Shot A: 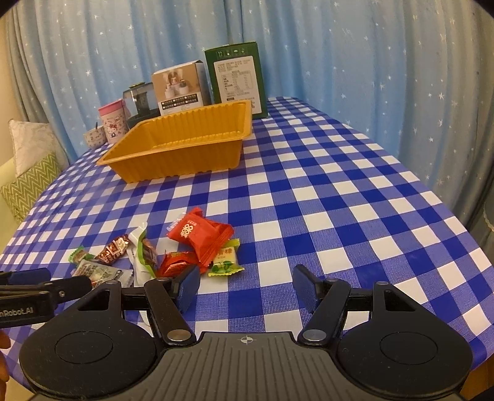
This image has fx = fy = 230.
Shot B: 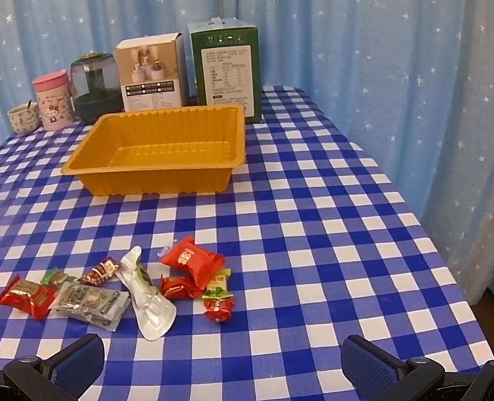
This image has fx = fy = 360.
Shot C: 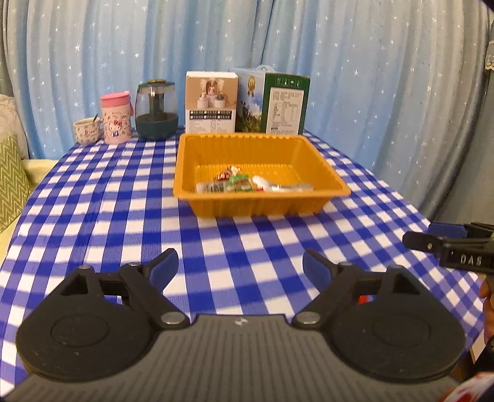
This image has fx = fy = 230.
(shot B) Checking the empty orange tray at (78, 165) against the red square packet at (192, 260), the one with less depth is the red square packet.
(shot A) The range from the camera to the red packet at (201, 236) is 20.9 centimetres.
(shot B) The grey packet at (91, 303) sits 34.0 centimetres from the camera.
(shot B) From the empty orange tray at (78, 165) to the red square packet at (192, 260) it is 28.5 centimetres.
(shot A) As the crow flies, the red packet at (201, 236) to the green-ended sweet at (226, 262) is 3.3 centimetres.
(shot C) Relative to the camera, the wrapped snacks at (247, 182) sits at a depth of 33.5 centimetres.
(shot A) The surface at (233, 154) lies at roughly 34.1 centimetres from the camera.
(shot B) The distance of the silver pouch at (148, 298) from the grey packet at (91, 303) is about 6.3 centimetres.
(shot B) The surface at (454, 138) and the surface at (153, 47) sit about 90.0 centimetres from each other.
